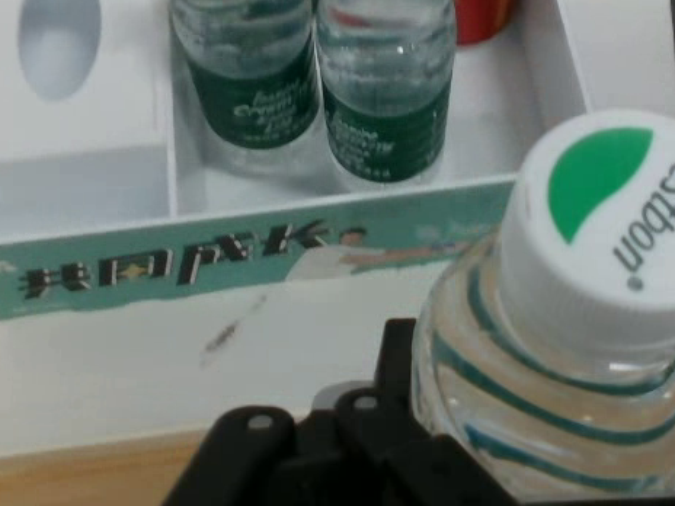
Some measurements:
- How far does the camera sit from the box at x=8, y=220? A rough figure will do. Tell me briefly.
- Maybe 17in.
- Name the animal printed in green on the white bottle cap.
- The green shape on the white cap is a leaf, not an animal.
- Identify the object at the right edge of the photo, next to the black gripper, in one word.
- Bottle
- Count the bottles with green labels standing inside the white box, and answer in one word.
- Two
